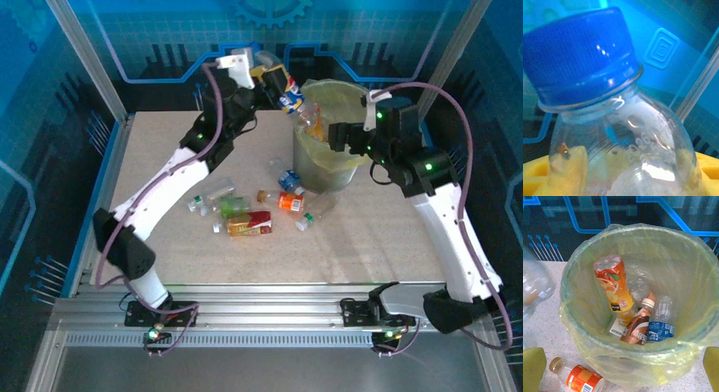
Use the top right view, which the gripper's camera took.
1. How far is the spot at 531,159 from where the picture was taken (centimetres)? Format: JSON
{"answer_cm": 50.2}
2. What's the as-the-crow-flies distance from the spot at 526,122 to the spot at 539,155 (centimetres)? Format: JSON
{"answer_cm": 14.2}
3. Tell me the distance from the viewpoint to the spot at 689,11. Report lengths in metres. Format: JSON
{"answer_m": 0.477}
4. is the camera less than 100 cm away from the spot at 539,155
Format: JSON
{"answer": true}
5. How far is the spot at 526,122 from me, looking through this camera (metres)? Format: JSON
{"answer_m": 0.431}
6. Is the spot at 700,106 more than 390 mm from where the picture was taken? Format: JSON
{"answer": true}
